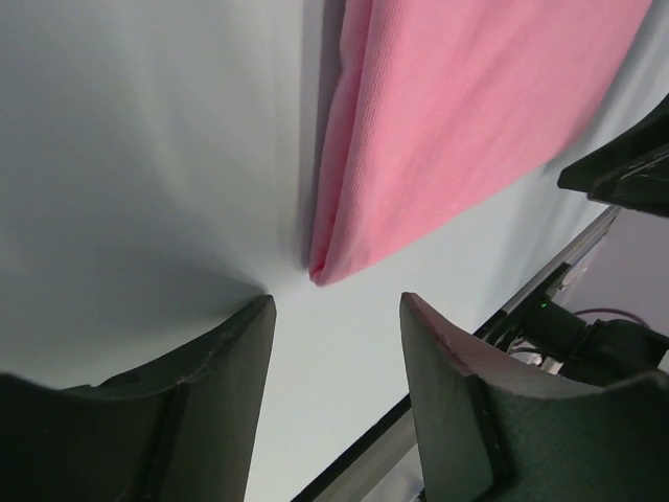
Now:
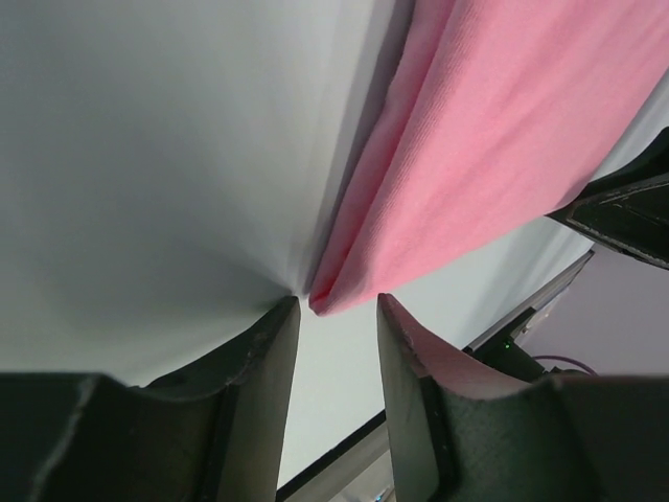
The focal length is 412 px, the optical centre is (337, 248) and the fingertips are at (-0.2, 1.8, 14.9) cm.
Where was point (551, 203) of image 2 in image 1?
[555, 145]
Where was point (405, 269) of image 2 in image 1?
[400, 231]
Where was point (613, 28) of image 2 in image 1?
out of view
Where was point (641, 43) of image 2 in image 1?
out of view
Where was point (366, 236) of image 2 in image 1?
[348, 200]
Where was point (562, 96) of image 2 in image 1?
[536, 30]
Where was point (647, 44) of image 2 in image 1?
out of view
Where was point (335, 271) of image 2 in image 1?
[326, 240]
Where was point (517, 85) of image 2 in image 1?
[481, 23]
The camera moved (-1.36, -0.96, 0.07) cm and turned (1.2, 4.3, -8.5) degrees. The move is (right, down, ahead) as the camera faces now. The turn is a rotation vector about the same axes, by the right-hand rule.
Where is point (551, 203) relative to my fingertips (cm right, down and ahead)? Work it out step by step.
In image 1: (555, 145)
Lens distortion: small
With the camera's turn undone = (555, 145) rotated by (-1.2, -4.3, 8.5) degrees = (528, 187)
Shift in x = 528 − 551 = -23 px
Pixels from centre = 528 − 337 = 191 px
Depth = (focal length × move right − pixels from centre × move ahead) ÷ shift = (412 × (-1.36) − 191 × 0.07) ÷ (-23) = (-560.32 − 13.37) ÷ (-23) = -573.69 ÷ (-23) = 24.9 cm
Right of the camera = (x − centre x) × depth ÷ focal length = (551 − 337) × 24.9 ÷ 412 = 12.9 cm
Down from the camera = (y − centre y) × depth ÷ focal length = (203 − 248) × 24.9 ÷ 412 = -2.7 cm
From the fingertips = (right, down, depth) − fingertips = (12.9, -2.7, 24.9) − (-0.2, 1.8, 14.9) = (13.1, -4.5, 10.0) cm
If I closed now, would that point be between the fingertips? no
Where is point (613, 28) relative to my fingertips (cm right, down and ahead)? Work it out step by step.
In image 1: out of view, so can't triangulate
Depth by eye ≈ 16.4 cm
Right of the camera = (x − centre x) × depth ÷ focal length = (613 − 337) × 16.4 ÷ 412 = 11.0 cm
Down from the camera = (y − centre y) × depth ÷ focal length = (28 − 248) × 16.4 ÷ 412 = -8.8 cm
From the fingertips = (right, down, depth) − fingertips = (11.0, -8.8, 16.4) − (-0.2, 1.8, 14.9) = (11.2, -10.6, 1.5) cm
If I closed now, would that point be between the fingertips? no
